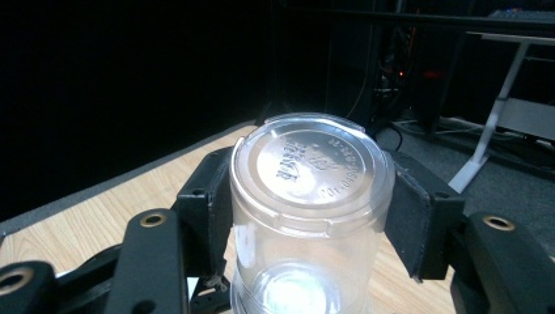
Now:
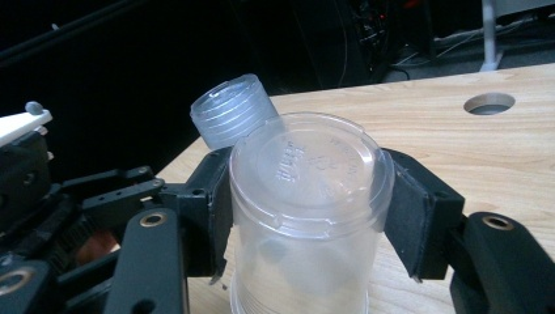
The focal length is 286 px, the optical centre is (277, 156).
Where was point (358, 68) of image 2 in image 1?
[361, 114]
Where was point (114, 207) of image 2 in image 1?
out of view
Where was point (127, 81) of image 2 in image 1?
[135, 39]
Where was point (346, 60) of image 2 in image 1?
[354, 103]
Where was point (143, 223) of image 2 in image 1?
on the gripper
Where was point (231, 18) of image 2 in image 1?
[265, 16]
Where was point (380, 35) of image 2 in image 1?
[393, 92]
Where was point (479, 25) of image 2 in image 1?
[481, 122]
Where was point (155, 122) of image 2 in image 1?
[147, 90]
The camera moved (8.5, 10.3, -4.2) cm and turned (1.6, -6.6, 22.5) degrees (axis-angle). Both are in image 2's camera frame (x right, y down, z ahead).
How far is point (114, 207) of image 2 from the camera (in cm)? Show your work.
In image 1: out of view, so can't triangulate
Estimated depth ~ 17.1 cm
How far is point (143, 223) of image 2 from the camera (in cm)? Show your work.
In image 1: it moves with the camera, so can't triangulate
Estimated depth ~ 6.7 cm
